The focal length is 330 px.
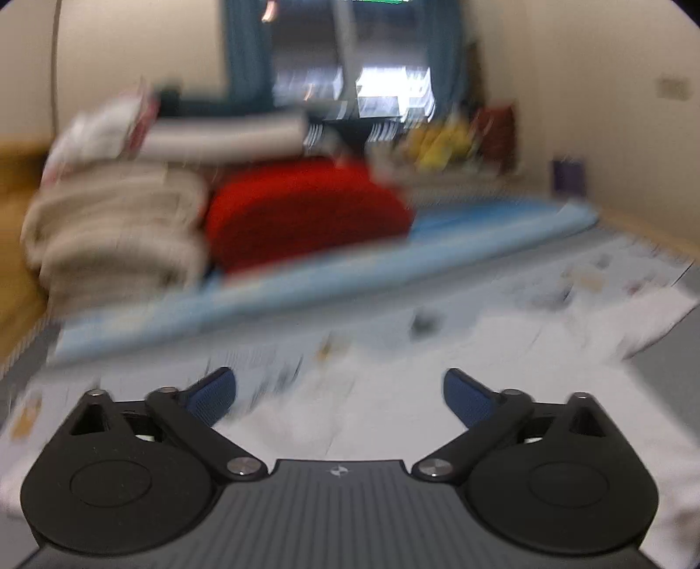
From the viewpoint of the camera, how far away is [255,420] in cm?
39.2

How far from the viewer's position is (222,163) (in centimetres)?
79.0

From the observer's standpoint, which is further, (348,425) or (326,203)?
(326,203)

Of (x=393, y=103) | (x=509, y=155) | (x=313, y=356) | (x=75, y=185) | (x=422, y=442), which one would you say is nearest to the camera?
(x=422, y=442)

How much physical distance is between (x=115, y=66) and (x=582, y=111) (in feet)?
7.09

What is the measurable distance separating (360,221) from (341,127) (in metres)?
0.34

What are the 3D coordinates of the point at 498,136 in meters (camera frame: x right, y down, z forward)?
(0.810, -0.809, 1.397)

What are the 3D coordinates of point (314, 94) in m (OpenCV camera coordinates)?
(-0.186, -1.337, 1.898)

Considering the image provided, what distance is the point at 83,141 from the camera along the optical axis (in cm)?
60.9

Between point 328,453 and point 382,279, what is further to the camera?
point 382,279

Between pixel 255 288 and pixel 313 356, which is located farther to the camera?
pixel 255 288

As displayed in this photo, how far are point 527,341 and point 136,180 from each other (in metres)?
0.94

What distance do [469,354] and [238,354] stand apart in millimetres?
379

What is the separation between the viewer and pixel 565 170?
1.24 meters

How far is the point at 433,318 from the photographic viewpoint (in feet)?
1.88

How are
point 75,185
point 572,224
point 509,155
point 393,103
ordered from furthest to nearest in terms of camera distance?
1. point 393,103
2. point 509,155
3. point 572,224
4. point 75,185

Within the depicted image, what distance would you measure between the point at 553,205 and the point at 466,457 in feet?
4.62

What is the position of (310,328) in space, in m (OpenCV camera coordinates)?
(-0.057, 0.065, 0.589)

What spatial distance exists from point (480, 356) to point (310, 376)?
0.26 metres

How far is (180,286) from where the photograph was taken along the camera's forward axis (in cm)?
73.4

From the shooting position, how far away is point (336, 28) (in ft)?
5.55

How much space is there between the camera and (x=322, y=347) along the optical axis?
53.1 centimetres

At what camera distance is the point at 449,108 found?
1.74m
